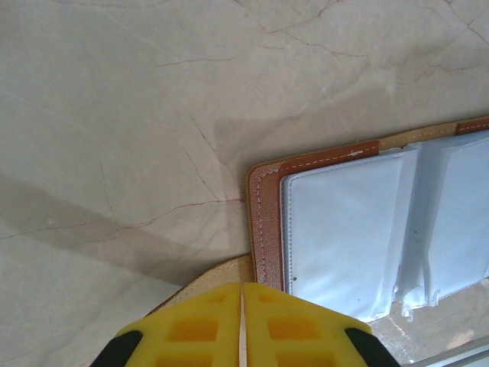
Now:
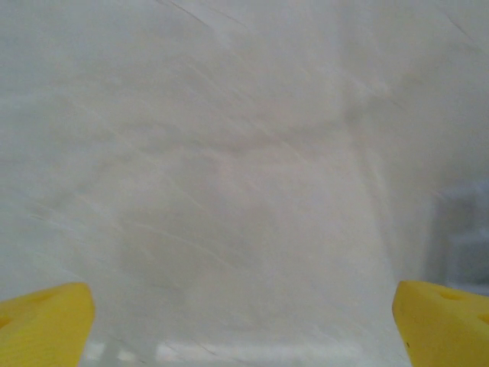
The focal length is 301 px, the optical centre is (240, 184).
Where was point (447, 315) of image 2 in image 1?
on the gripper
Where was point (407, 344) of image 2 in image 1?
on the gripper
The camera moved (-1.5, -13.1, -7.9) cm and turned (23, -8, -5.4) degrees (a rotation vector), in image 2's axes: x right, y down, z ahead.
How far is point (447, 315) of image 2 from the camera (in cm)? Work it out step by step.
Match in image 1: it moves with the camera, so can't triangulate
Estimated depth ≈ 7.0 cm
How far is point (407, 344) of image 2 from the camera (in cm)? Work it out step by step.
Match in image 1: it moves with the camera, so can't triangulate
Estimated depth ≈ 8.7 cm
